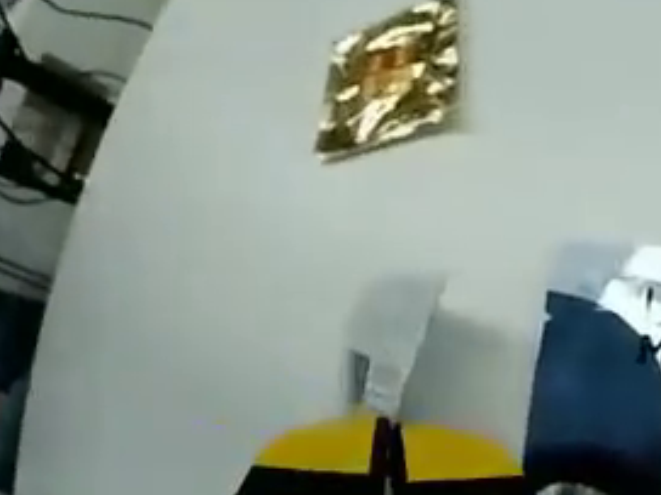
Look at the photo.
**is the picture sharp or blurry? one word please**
blurry

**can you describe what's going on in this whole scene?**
a yellow and black gripper is reaching over a pale, plain surface, with a thin greyish-white item at its tips. a shiny gold foil packet lies further up and a dark blue item with some white on it sits at the right. there are black cables and equipment off to the left.

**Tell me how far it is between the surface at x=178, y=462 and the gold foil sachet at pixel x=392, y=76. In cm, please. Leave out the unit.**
19.4

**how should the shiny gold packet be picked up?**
gently, by an edge

